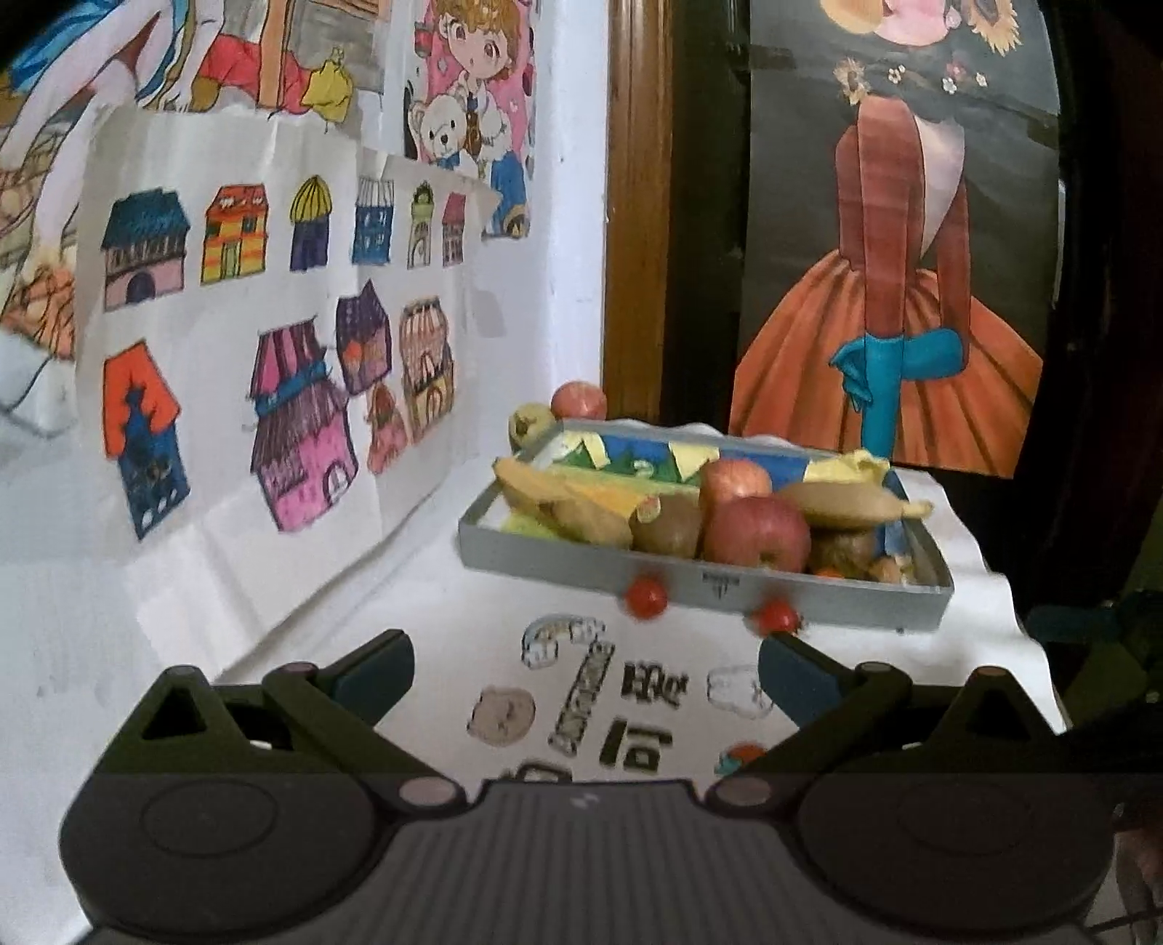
For the red apple at pixel 753,529, the width is 0.045 m.
